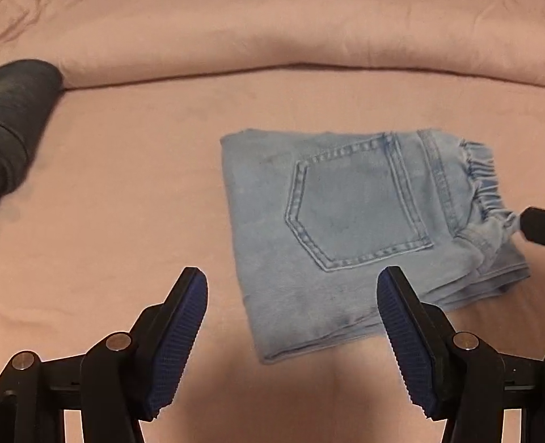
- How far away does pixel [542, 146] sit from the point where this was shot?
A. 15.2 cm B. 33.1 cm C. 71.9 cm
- B
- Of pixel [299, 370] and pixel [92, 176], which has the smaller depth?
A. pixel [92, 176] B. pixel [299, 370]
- B
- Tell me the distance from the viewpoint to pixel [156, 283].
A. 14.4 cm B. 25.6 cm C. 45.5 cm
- B
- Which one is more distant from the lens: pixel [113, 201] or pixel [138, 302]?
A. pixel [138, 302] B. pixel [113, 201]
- B
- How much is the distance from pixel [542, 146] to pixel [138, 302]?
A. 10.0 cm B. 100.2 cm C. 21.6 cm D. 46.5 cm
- D
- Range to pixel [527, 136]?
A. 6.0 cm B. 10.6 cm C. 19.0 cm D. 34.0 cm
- D
